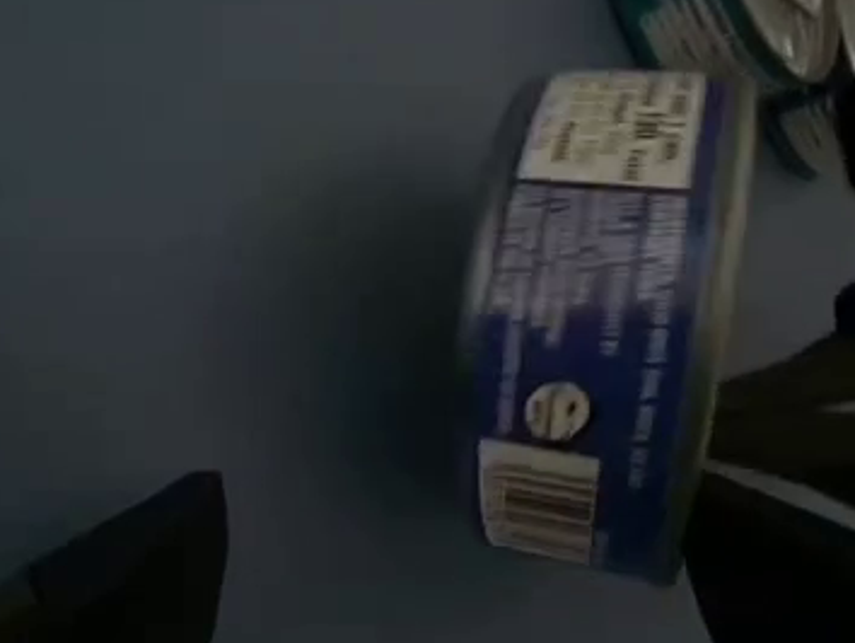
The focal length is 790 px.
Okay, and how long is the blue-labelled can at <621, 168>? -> Approximately 7 centimeters.
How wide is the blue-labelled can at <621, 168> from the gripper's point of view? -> Approximately 3 centimeters.
